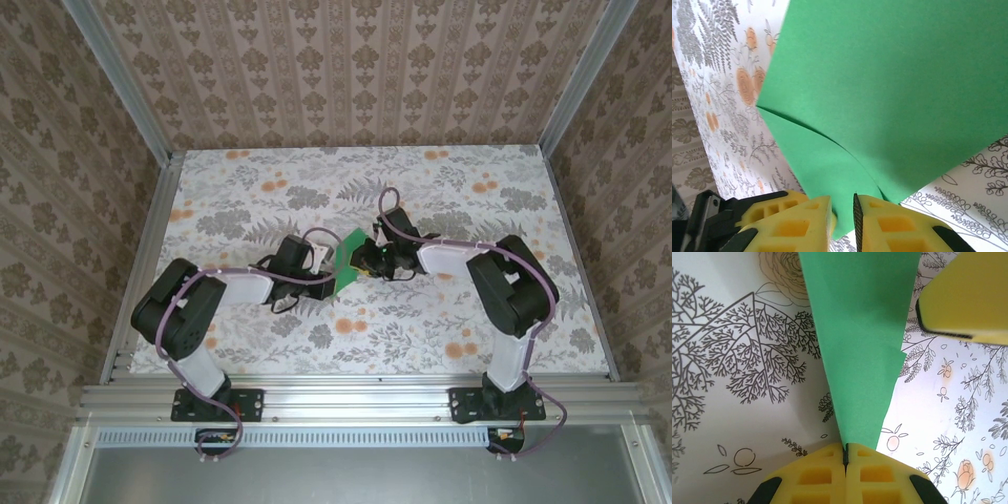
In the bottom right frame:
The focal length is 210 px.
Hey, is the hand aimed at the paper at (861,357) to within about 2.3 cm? No
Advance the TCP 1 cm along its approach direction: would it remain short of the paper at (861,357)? Yes
